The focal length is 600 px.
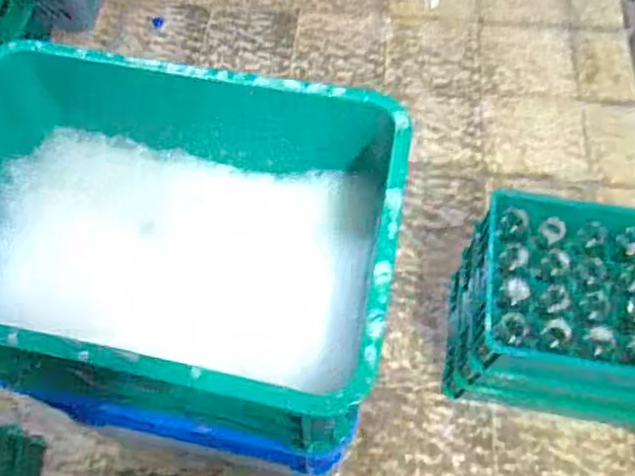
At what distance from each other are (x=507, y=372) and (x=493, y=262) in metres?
0.363

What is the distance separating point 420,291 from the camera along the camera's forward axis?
60.43 inches

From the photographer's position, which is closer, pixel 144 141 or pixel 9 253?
pixel 9 253

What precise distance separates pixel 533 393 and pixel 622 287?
37.5cm

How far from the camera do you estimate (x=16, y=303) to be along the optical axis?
0.745 m

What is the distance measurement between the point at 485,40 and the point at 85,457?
1.687 metres

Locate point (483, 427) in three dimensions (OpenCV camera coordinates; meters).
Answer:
(0.380, 0.433, 1.405)

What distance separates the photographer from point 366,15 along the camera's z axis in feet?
6.791

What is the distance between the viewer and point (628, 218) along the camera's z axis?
1.184 metres

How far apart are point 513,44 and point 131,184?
1509 mm

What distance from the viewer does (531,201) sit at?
1176 mm

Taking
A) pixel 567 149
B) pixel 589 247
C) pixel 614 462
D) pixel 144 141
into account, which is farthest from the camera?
pixel 567 149

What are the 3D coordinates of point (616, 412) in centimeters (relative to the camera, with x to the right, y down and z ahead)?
(64.6, 37.6, 133.2)

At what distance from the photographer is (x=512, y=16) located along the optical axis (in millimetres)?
1959

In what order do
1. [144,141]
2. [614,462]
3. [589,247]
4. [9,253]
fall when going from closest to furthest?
[9,253], [144,141], [589,247], [614,462]

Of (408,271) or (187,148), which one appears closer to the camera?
(187,148)

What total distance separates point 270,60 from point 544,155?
91.3 centimetres

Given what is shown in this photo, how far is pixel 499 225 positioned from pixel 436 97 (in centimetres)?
78.0

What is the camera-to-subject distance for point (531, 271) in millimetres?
1171

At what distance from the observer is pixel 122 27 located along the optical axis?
207.8 centimetres

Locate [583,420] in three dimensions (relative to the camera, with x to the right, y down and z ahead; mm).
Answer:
(605, 413, 1399)

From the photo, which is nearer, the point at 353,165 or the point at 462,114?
the point at 353,165

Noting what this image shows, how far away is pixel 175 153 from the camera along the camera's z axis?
0.849m
